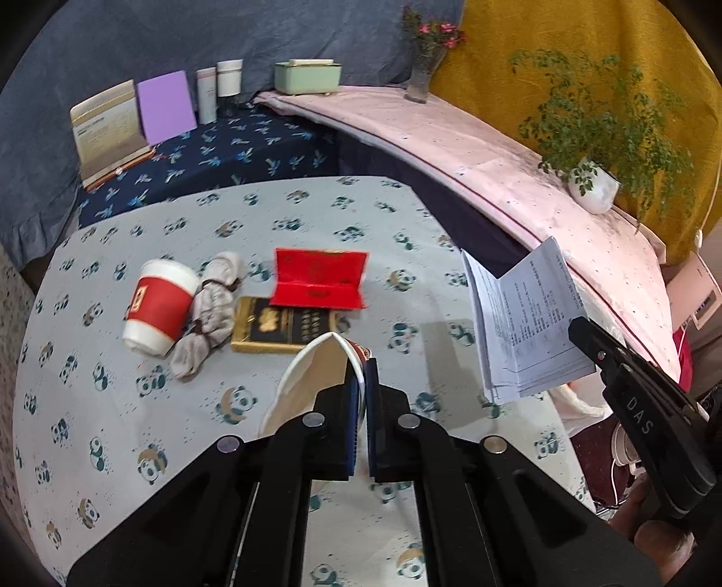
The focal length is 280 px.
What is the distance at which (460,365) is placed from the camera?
25.9 cm

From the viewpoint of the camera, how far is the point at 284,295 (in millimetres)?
264

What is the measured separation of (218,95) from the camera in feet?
2.078

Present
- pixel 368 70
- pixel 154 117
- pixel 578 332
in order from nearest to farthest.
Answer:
1. pixel 578 332
2. pixel 154 117
3. pixel 368 70

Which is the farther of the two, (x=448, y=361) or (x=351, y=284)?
(x=351, y=284)

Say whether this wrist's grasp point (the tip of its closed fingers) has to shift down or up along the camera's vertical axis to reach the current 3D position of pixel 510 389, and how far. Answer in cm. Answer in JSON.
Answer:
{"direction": "down", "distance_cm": 3.3}

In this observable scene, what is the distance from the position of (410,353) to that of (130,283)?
13.26 inches

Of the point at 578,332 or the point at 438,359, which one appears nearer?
the point at 578,332

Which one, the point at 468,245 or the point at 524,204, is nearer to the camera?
the point at 524,204

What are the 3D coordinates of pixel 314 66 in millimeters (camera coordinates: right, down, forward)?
(-143, -684, 623)

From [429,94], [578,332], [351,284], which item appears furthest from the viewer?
[429,94]

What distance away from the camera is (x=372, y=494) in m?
0.176

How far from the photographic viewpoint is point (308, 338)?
0.786 feet

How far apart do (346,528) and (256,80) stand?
1093mm

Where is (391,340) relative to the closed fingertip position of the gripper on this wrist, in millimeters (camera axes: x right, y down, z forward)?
(29, 11, 135)

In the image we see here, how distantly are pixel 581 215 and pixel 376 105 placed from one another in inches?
26.99

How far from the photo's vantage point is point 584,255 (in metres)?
0.396

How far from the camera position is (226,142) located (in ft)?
1.878

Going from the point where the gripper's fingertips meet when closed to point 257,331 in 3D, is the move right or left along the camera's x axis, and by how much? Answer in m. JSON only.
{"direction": "left", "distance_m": 0.093}

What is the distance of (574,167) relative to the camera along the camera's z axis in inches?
21.01

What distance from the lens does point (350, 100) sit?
73.3 cm

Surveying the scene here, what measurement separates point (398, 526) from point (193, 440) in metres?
0.179

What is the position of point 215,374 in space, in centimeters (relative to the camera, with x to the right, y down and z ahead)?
(-12.9, 7.1, 21.4)

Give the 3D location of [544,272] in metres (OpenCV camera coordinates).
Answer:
(0.140, -0.016, 0.180)

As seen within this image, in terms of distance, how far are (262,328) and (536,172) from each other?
0.816 meters

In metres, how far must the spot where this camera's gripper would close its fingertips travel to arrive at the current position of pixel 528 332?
0.137

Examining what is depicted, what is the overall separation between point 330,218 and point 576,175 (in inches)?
27.31
